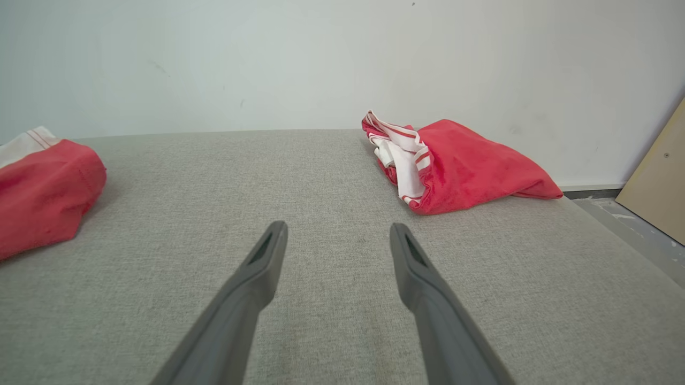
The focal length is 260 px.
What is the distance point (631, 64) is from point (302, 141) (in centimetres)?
88.3

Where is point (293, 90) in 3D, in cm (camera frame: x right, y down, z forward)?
(-10.6, -22.6, 58.9)

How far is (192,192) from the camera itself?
0.26 meters

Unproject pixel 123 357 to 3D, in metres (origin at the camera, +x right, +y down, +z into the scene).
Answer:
(-0.125, 0.096, 0.145)

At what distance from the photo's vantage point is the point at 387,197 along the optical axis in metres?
0.26

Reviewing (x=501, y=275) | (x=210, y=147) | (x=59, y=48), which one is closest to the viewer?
(x=501, y=275)

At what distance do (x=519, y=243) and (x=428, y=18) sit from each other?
0.51 meters

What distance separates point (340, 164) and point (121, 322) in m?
0.24

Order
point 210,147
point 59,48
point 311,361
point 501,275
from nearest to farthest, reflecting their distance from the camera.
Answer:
point 311,361
point 501,275
point 210,147
point 59,48

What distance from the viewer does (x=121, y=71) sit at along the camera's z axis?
0.53 meters

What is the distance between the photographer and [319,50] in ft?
1.81

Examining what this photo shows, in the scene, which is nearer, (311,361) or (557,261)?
(311,361)

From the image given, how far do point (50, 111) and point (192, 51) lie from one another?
36.3 cm

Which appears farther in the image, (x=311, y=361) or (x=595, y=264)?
(x=595, y=264)

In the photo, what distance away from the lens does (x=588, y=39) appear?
59.0cm

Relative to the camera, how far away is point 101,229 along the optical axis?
0.715 ft

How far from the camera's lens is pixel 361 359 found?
154 mm

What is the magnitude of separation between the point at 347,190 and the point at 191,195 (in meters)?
0.15

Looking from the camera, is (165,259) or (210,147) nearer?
(165,259)

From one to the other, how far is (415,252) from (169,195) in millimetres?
251

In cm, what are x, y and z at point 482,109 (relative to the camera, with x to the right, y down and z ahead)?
(36.1, -20.8, 66.6)

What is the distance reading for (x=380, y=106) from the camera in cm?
63.0

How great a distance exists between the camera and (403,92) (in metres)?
0.62
